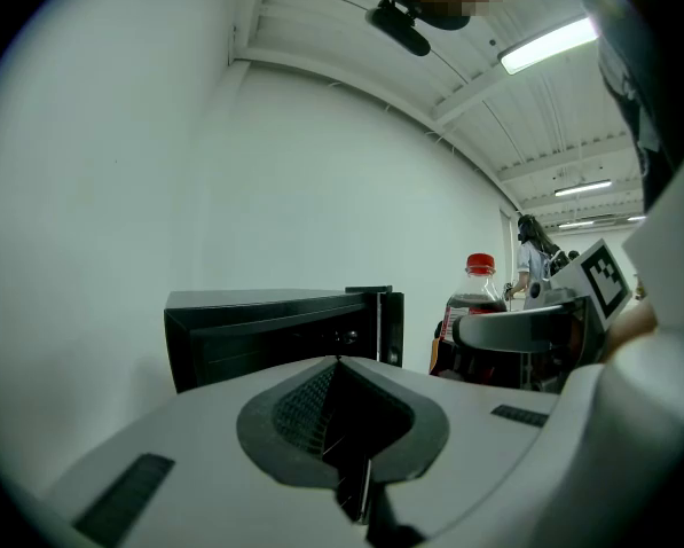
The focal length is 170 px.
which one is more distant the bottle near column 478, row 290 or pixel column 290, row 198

Pixel column 290, row 198

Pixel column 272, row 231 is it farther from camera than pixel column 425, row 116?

No

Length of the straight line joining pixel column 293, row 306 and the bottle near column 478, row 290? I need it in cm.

Roughly 21.4 cm

